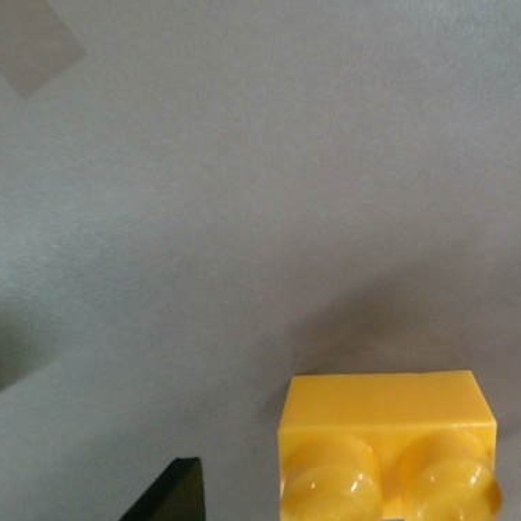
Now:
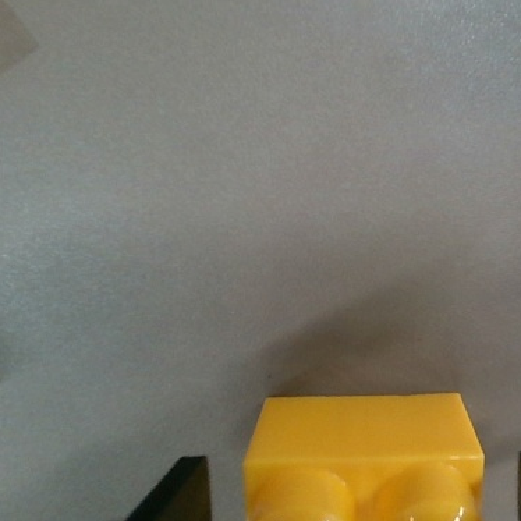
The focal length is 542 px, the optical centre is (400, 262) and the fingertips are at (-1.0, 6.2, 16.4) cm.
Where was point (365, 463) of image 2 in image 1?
[388, 431]
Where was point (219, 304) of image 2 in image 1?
[249, 289]
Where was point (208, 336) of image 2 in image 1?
[239, 319]
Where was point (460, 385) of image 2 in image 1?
[472, 362]
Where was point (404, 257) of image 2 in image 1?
[419, 244]
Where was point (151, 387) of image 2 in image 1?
[186, 367]
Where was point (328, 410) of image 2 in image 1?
[351, 385]
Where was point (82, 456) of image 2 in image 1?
[123, 431]
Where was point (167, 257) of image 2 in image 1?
[202, 245]
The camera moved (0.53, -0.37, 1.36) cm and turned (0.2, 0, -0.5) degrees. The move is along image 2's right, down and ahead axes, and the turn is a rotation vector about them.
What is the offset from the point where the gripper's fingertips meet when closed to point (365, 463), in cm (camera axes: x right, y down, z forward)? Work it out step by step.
In image 1: (388, 431)
Lens distortion: small
With the camera's turn undone = (388, 431) rotated by (-0.2, 0, 0.5) degrees = (387, 433)
Disparity in y = 433 − 463 = -30 px
Pixels from centre = 433 − 262 = 171 px
Depth = (focal length × move down − pixels from centre × move ahead) / disparity = (542 × (-0.37) − 171 × 1.36) / (-30) = (-200.54 − 232.56) / (-30) = -433.1 / (-30) = 14.4 cm
Right of the camera = (x − centre x) × depth / focal length = (365 − 400) × 14.4 / 542 = -0.9 cm
Down from the camera = (y − centre y) × depth / focal length = (463 − 262) × 14.4 / 542 = 5.3 cm
From the fingertips = (right, down, depth) − fingertips = (-0.9, 5.3, 14.4) − (-1.0, 6.2, 16.4) = (0.1, -0.9, -2.0) cm
Between the fingers? yes
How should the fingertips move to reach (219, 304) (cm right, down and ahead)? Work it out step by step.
In image 1: (249, 289)
Lens distortion: small
With the camera's turn undone = (249, 289) rotated by (-0.2, 0, 0.5) degrees = (249, 290)
Disparity in x = 249 − 219 = 30 px
Pixels from centre = 249 − 400 = -151 px
Depth = (focal length × move right − pixels from centre × move ahead) / disparity = (542 × 0.53 − (-151) × 1.36) / 30 = (287.26 − (-205.36)) / 30 = 492.62 / 30 = 16.4 cm
Right of the camera = (x − centre x) × depth / focal length = (219 − 400) × 16.4 / 542 = -5.5 cm
Down from the camera = (y − centre y) × depth / focal length = (304 − 262) × 16.4 / 542 = 1.3 cm
From the fingertips = (right, down, depth) − fingertips = (-5.5, 1.3, 16.4) − (-1.0, 6.2, 16.4) = (-4.5, -4.9, 0.0) cm
Between the fingers? no
